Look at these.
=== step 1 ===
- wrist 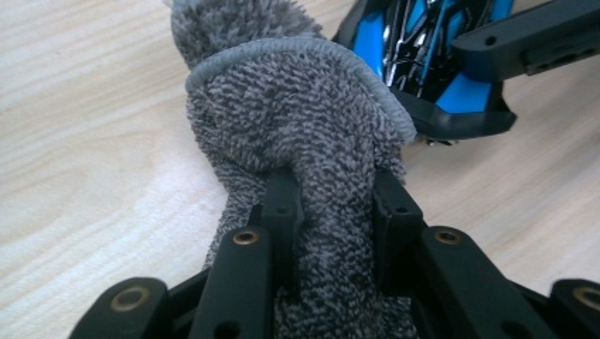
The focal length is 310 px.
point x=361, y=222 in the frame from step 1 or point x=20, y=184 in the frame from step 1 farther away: Point x=20, y=184 in the frame from step 1
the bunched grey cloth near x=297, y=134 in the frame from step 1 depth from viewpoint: 76 mm
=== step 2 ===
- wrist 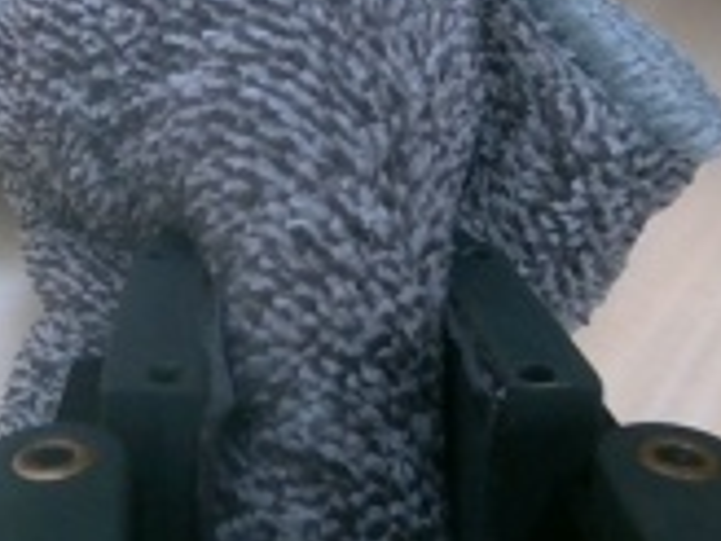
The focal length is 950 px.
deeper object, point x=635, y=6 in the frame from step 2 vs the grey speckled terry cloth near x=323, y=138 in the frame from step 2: Point x=635, y=6 in the frame from step 2
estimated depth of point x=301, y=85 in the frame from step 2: 75 mm
